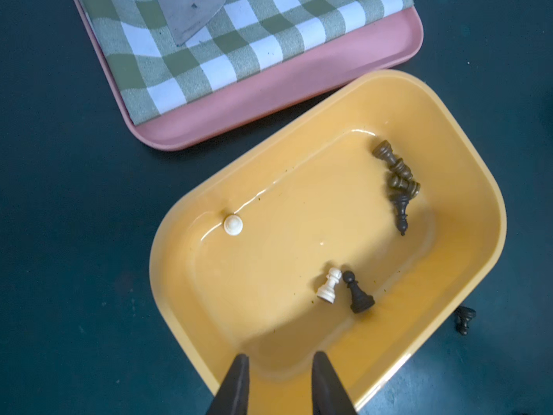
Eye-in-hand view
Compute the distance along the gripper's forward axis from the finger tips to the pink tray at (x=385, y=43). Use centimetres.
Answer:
approximately 25.3 centimetres
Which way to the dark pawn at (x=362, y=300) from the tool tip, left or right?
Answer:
right
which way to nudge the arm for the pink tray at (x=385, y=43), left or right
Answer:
right
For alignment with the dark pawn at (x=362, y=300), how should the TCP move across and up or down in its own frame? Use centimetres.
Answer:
6.9 centimetres to the right, 6.3 centimetres down
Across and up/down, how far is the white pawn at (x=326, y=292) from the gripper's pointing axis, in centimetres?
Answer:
3.8 centimetres to the right, 5.6 centimetres down
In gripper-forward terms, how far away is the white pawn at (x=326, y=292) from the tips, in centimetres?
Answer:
approximately 10.8 centimetres
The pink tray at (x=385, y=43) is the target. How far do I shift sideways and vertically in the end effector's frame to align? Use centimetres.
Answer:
10.8 centimetres to the right, 12.2 centimetres up
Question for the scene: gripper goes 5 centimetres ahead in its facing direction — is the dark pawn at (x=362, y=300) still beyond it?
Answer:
yes
